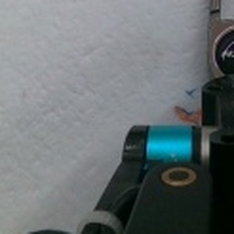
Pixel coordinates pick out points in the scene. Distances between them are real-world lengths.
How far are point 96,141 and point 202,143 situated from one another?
0.046 meters

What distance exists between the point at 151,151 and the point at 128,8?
6.0 centimetres

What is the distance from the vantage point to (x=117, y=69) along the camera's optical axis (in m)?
0.124

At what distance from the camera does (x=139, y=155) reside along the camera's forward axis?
0.275 feet

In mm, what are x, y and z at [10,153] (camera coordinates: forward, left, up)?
(125, 29, -10)

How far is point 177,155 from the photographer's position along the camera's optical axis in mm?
81

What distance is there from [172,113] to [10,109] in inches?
1.83

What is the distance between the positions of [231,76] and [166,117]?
3.1cm

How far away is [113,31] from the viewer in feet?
0.416

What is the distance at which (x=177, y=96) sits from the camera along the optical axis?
0.119 meters

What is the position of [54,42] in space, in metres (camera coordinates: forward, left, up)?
(0.129, 0.018, 0.022)

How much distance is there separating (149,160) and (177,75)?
4.4 cm

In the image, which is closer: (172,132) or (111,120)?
(172,132)

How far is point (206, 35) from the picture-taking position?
12.1 centimetres

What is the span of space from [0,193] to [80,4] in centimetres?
5.9

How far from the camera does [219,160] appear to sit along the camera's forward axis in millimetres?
72

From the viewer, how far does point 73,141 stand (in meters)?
0.122

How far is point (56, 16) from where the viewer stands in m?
0.131

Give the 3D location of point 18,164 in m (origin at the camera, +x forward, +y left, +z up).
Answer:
(0.124, 0.026, -0.013)
